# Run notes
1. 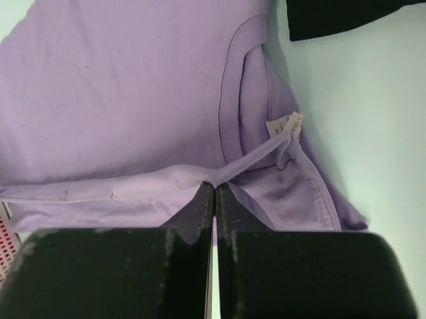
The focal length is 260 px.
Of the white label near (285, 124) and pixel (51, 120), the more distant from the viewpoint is pixel (51, 120).
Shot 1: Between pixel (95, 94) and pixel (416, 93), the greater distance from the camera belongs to pixel (95, 94).
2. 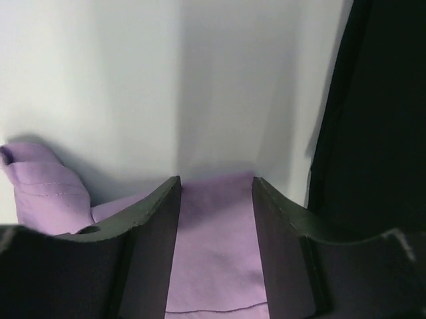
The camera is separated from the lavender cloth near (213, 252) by 0.167 m.
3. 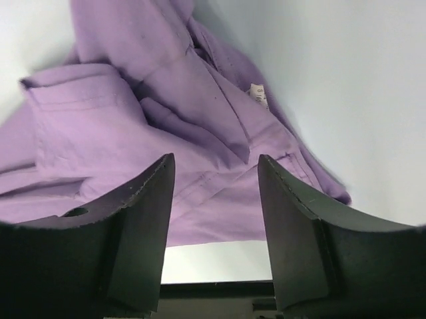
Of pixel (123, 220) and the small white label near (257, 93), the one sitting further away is the small white label near (257, 93).
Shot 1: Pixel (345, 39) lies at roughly 0.176 m from the camera.
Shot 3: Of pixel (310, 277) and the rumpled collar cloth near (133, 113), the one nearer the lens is pixel (310, 277).
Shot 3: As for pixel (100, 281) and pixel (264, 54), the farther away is pixel (264, 54).
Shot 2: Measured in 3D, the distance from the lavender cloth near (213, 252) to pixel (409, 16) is 0.157 m.
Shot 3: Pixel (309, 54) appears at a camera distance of 0.169 m.
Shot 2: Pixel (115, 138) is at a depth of 0.150 m.
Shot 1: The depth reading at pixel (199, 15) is 0.223 m.
